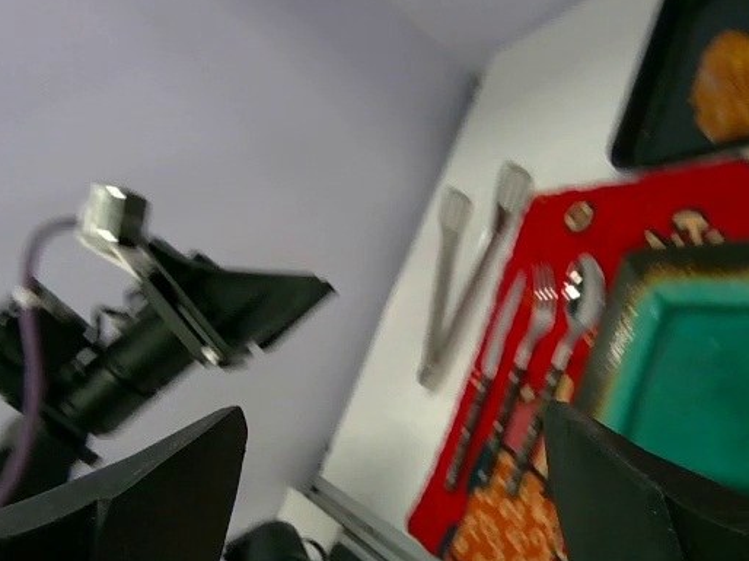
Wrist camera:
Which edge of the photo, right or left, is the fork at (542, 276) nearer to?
Right.
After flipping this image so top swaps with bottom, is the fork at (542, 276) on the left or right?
Right.
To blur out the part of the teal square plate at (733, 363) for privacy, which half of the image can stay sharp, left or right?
Left.
